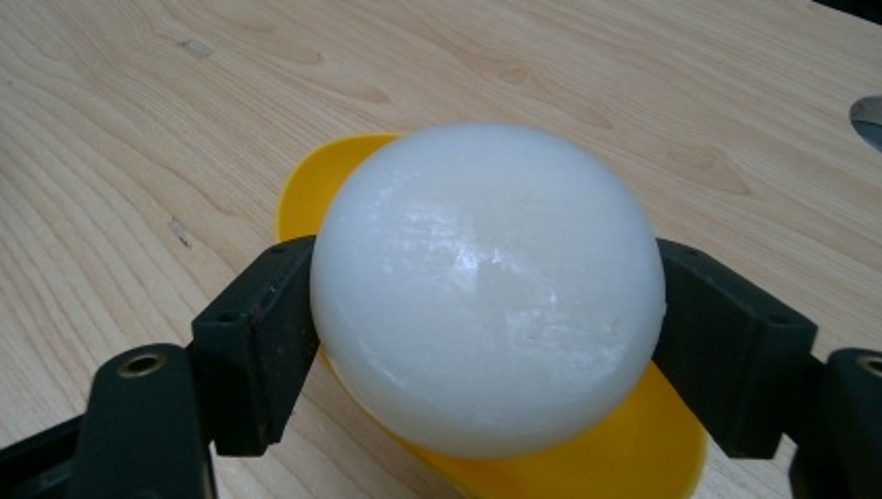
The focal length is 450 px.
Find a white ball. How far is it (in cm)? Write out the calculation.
Pixel: (487, 275)
Endpoints: (313, 290), (662, 290)
Size in the image = 662 - 313 = 349 px
True size ≈ 6.1 cm
Depth = focal length · true size / size in the image = 450 · 6.1 / 349 = 7.9 cm
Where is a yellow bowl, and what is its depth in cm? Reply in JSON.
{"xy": [635, 458], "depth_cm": 10.1}
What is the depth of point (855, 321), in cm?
16.9
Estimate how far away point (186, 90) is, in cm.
23.4
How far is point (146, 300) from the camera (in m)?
0.172
